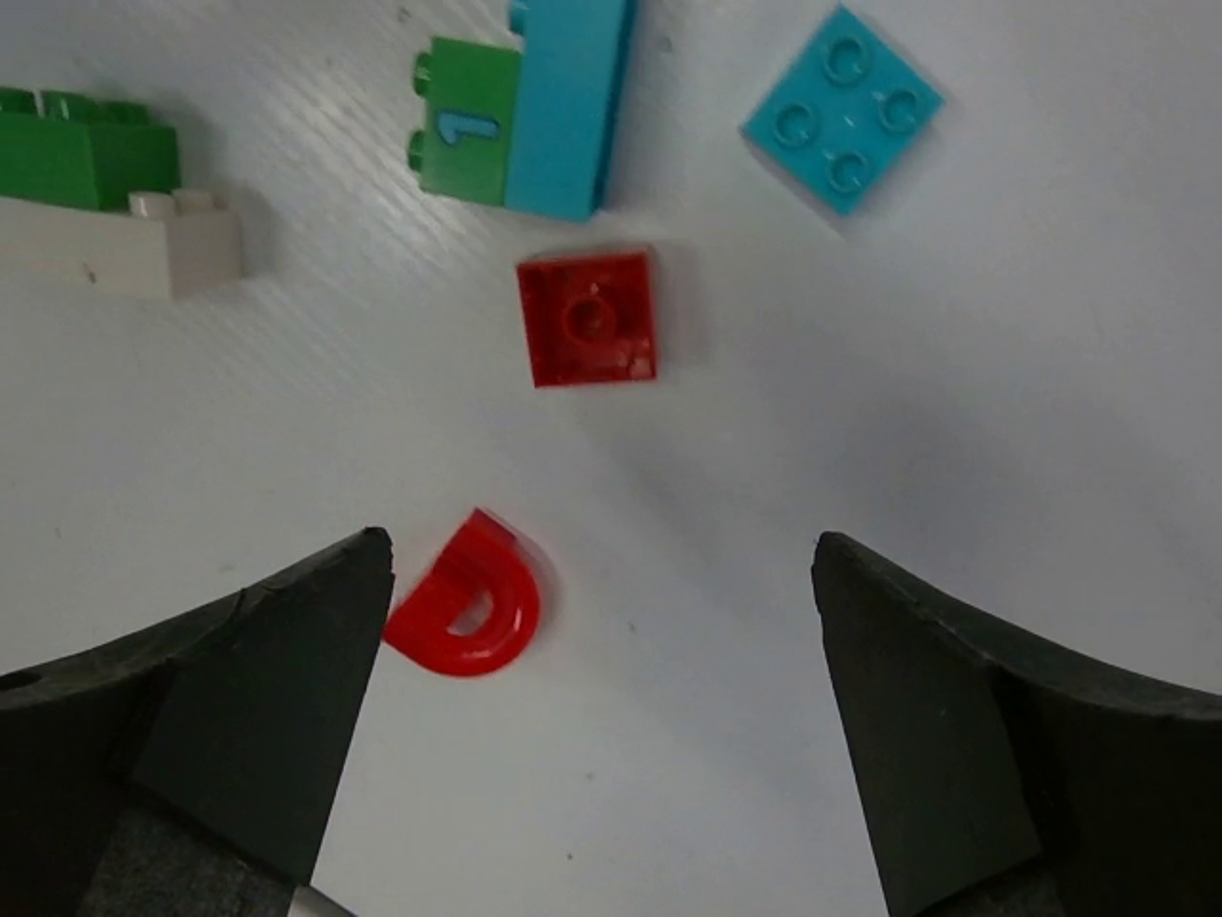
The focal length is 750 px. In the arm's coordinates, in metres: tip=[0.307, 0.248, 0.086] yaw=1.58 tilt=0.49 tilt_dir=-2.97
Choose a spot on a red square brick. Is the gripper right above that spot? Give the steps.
Red square brick: at (589, 318)
Spot straight below the gripper: (632, 423)
Gap right in the image ~ -0.010 m
Gap up in the image ~ 0.034 m
Image right, in the arm's axes = (cos(yaw), sin(yaw)) = (cos(1.58), sin(1.58)) = (-0.009, 1.000)
Image up, in the arm's axes = (-sin(yaw), cos(yaw)) = (-1.000, -0.009)
Move = gap right * image right + gap up * image up = -0.010 * (-0.009, 1.000) + 0.034 * (-1.000, -0.009) = (-0.034, -0.010) m
New position = tip + move = (0.307, 0.248) + (-0.034, -0.010) = (0.273, 0.238) m
Length of the move = sqrt((-0.034)**2 + (-0.010)**2) = 0.035 m
Lined up (within 0.02 m)? 0.035 >= 0.02, so no
